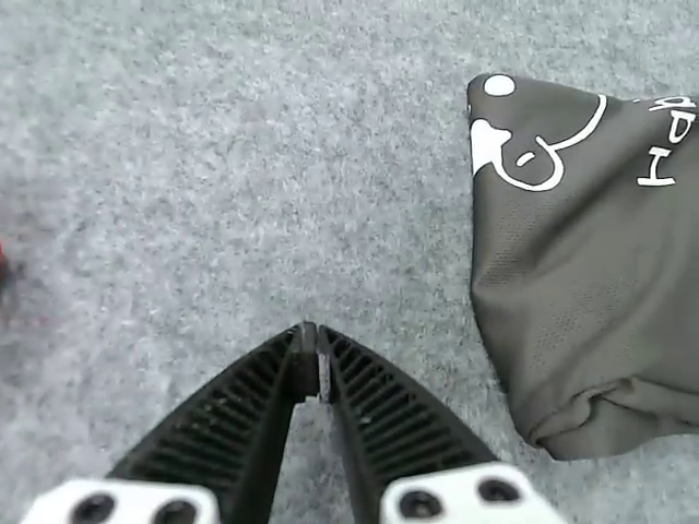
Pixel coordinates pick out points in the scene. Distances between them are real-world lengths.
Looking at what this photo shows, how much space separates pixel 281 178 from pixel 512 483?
0.140 metres

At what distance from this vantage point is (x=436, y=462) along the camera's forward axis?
0.083 metres

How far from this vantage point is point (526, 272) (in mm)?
185

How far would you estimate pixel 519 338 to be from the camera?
6.86 inches

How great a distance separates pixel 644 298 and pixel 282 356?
0.140m

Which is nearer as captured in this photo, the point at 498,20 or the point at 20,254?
the point at 20,254

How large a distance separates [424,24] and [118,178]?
156 mm

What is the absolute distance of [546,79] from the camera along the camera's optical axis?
0.794 ft

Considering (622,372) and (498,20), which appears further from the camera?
(498,20)

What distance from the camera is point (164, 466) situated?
8.2cm

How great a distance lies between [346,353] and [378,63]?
0.495ft

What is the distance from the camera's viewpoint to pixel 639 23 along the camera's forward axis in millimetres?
278

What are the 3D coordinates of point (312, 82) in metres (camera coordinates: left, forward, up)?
(0.010, 0.210, 0.073)

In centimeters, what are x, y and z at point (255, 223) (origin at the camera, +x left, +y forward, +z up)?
(3.0, 18.2, 1.2)

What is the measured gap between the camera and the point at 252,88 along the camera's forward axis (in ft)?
0.663

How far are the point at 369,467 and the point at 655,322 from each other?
144mm

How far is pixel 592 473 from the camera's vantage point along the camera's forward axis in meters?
0.179

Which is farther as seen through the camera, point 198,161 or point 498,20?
point 498,20

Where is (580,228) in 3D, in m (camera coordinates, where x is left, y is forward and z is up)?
(-0.094, 0.193, 0.010)

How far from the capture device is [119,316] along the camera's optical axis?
16.0cm

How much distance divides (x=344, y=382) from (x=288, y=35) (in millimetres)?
165
